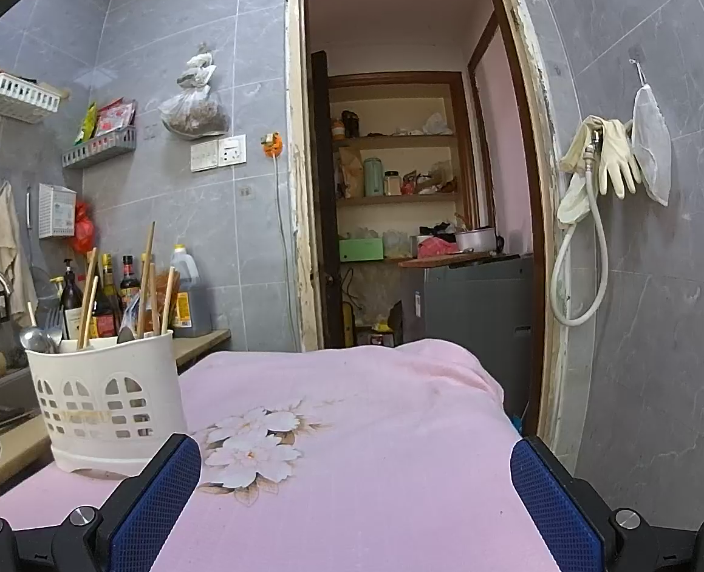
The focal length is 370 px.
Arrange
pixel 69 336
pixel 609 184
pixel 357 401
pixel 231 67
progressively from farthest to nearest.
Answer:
pixel 231 67, pixel 69 336, pixel 609 184, pixel 357 401

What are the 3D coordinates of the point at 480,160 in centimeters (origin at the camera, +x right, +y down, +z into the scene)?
(76.7, -77.4, 207.3)

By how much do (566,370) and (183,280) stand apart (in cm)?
112.3

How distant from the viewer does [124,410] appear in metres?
0.266

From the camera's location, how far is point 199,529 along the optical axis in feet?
0.683

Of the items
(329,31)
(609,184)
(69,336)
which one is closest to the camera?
(609,184)

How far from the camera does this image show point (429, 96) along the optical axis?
225.6 cm

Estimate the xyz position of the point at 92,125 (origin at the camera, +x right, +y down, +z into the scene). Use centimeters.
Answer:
(-82.8, -54.8, 91.4)

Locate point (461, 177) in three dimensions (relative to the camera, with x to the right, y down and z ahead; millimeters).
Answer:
(676, -684, 2188)

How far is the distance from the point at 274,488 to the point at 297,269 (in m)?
0.773

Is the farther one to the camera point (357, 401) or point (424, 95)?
point (424, 95)

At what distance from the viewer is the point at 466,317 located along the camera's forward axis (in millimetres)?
1353

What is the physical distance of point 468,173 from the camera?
2132 millimetres

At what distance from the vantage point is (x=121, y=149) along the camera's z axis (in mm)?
951

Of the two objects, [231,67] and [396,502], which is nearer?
[396,502]

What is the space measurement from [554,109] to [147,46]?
134.3 cm

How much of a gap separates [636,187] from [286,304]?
3.191 ft

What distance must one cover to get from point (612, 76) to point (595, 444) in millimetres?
1050

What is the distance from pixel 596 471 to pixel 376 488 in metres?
1.000

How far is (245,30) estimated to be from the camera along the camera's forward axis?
952 millimetres

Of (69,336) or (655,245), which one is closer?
(655,245)

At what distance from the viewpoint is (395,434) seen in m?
0.353

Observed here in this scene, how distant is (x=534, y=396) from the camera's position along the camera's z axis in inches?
44.95
